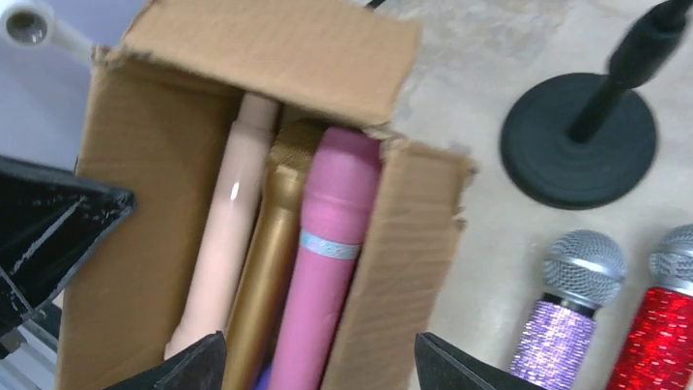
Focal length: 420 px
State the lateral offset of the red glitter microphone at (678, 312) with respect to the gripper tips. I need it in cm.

22.9 centimeters to the right

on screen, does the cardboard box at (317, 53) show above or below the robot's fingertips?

above

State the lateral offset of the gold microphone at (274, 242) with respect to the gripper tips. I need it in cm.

2.9 centimeters to the left

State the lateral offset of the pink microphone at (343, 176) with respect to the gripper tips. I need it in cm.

1.3 centimeters to the right

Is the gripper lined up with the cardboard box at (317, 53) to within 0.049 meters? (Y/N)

N

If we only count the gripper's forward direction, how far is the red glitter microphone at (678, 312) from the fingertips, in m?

0.077 meters

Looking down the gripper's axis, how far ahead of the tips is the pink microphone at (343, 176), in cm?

10.7 centimeters

